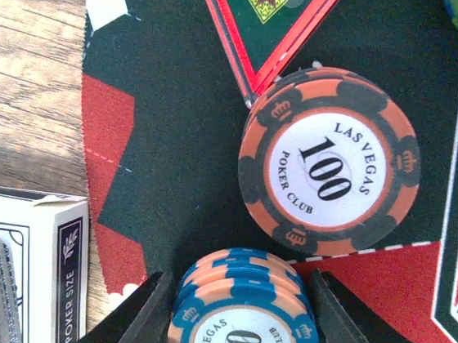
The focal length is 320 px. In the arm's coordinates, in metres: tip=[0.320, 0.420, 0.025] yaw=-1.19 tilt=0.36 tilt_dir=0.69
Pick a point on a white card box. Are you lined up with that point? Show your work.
White card box: pixel (44, 226)
Spot straight below the gripper: (241, 290)
Error right in the image ~ -0.052 m
Error up in the image ~ 0.021 m
Image right, in the arm's axes = (cos(yaw), sin(yaw)) = (cos(-1.19), sin(-1.19)) = (0.372, -0.928)
Image up, in the arm's axes = (-sin(yaw), cos(yaw)) = (0.928, 0.372)
Move = error right * image right + error up * image up = -0.052 * (0.372, -0.928) + 0.021 * (0.928, 0.372) = (0.000, 0.056) m
Target = tip + move = (0.320, 0.420) + (0.000, 0.056) = (0.320, 0.476) m
Length of the move = sqrt(0.000**2 + 0.056**2) = 0.056 m
Lined up (within 0.02 m)? 0.056 >= 0.02, so no
